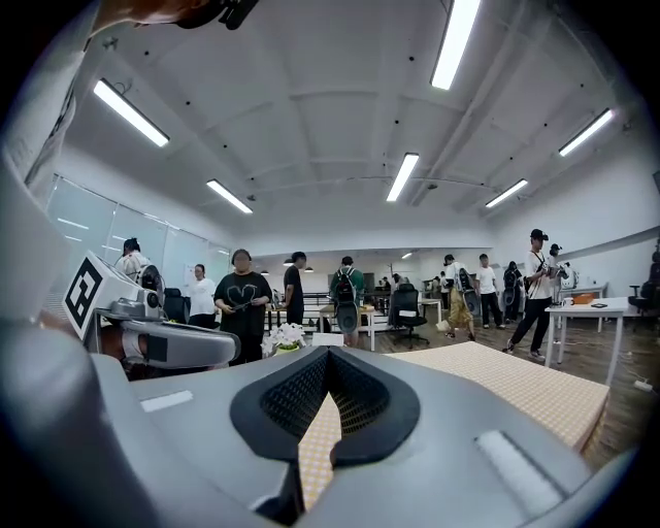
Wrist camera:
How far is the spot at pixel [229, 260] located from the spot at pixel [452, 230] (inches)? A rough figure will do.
About 245in
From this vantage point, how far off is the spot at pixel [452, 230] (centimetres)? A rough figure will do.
About 364cm
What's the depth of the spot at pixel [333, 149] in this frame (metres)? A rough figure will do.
About 2.49m
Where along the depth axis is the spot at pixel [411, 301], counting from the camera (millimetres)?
About 2810mm
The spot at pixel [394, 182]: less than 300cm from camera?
Yes
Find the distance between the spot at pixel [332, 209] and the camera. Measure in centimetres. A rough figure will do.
About 398cm
